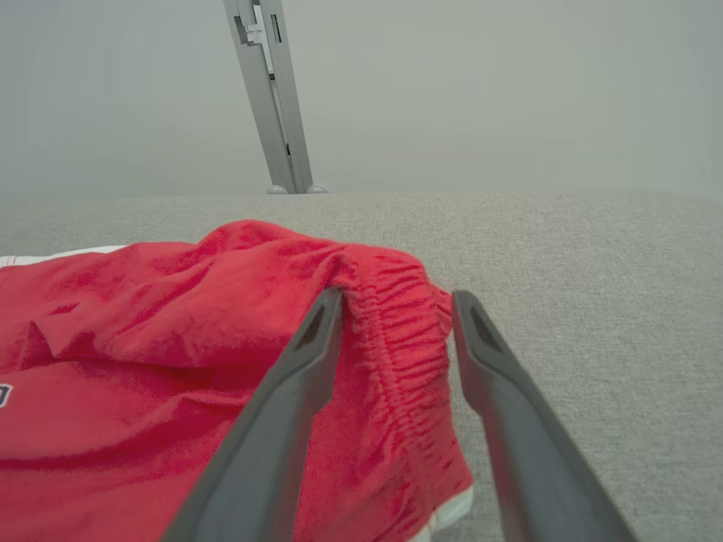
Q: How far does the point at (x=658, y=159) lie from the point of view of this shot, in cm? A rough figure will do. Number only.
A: 58
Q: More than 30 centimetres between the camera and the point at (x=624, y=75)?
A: Yes
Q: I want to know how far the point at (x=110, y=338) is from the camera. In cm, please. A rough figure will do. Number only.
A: 17
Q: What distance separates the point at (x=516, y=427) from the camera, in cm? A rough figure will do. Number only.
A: 7
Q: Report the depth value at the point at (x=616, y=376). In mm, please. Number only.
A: 178
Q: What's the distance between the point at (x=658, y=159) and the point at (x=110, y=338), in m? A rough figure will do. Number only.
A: 0.77
